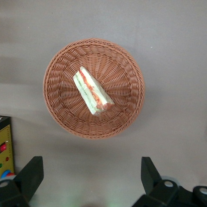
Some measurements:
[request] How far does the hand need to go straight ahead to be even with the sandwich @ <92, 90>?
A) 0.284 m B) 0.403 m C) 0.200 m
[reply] A) 0.284 m
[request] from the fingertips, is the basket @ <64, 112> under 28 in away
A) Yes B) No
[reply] A) Yes
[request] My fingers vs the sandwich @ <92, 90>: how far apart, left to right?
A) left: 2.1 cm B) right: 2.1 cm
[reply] A) left: 2.1 cm
